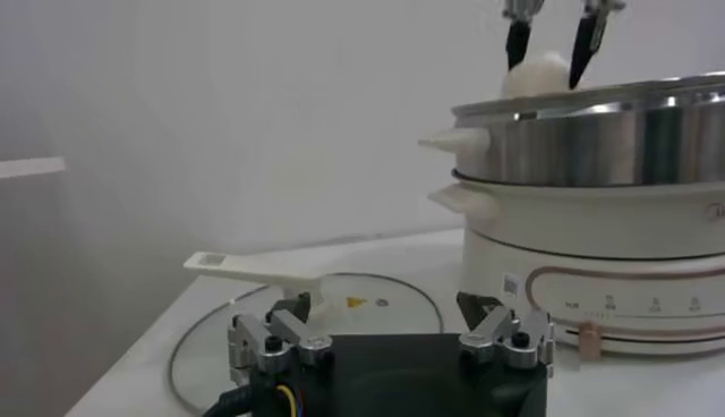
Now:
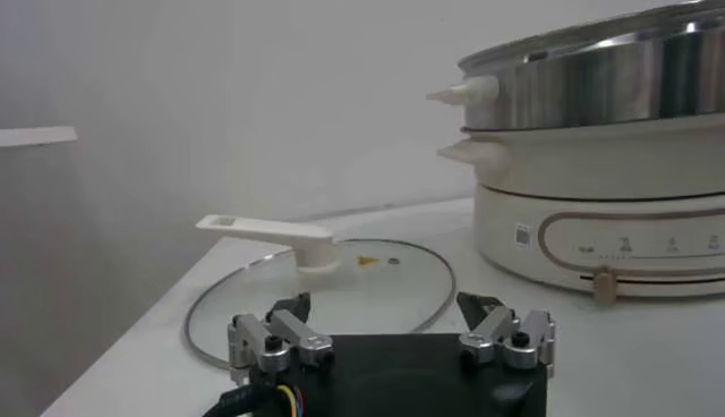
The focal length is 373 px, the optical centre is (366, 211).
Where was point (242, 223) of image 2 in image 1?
[231, 262]
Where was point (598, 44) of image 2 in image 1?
[585, 110]
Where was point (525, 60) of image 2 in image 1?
[515, 118]
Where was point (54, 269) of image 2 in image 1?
[33, 291]
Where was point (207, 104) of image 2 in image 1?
[201, 131]
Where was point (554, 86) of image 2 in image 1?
[543, 146]
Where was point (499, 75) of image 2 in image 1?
[490, 128]
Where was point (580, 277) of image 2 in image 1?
[566, 331]
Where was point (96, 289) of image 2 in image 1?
[76, 313]
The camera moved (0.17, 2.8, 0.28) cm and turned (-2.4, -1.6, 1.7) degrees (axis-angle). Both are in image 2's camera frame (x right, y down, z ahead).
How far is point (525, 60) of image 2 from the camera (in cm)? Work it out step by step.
Match in image 1: (515, 118)
Lens distortion: small
With the camera's turn undone = (515, 118) rotated by (2.4, 1.6, -1.7) degrees = (526, 95)
Parallax in y = 95 - 60 = 35 px
Pixels from centre = 95 - 211 = -116 px
Depth = (focal length · move down - pixels from centre · move ahead) / parallax = (373 · 2.8 - (-116) · 0.28) / 35 = (1044.4 - (-32.48)) / 35 = 1076.88 / 35 = 30.8 cm
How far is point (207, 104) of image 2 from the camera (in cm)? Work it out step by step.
Match in image 1: (201, 131)
Lens distortion: small
With the camera's turn undone = (201, 131) rotated by (2.4, 1.6, -1.7) degrees = (209, 120)
Parallax in y = 120 - 104 = 16 px
Pixels from centre = 120 - 211 = -91 px
Depth = (focal length · move down - pixels from centre · move ahead) / parallax = (373 · 2.8 - (-91) · 0.28) / 16 = (1044.4 - (-25.48)) / 16 = 1069.88 / 16 = 66.9 cm
